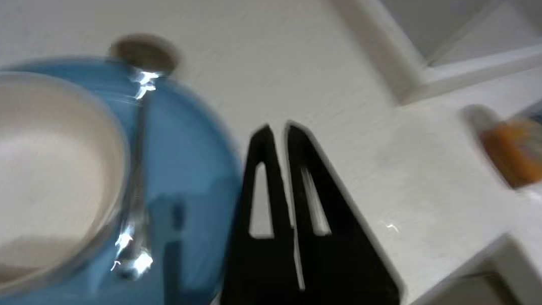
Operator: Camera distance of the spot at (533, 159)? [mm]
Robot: It's about 328 mm away.
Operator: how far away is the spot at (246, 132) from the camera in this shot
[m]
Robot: Its depth is about 0.267 m.
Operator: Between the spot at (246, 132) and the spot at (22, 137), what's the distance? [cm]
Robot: Looks like 15.5 cm.
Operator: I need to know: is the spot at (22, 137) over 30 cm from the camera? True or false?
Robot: false
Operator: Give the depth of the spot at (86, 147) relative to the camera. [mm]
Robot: About 213 mm from the camera.
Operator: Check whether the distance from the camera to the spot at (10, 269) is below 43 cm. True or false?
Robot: true
